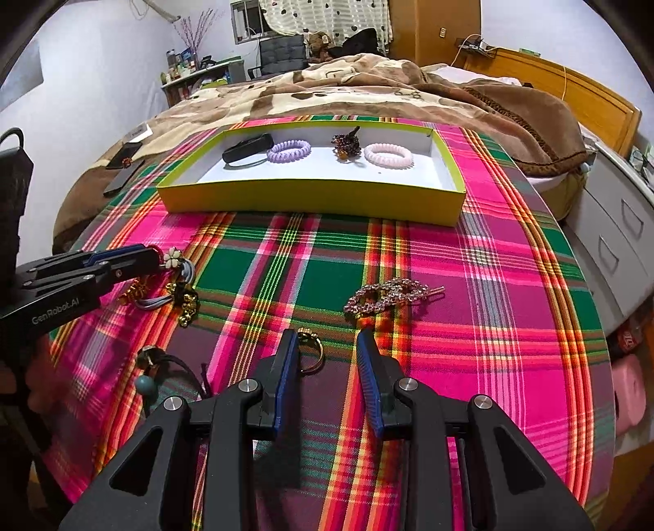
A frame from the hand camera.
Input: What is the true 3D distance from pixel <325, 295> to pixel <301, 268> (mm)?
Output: Approximately 27 mm.
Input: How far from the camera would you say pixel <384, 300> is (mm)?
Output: Approximately 132 mm.
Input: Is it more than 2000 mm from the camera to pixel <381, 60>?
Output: No.
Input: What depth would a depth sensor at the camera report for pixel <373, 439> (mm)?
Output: Approximately 96 mm.
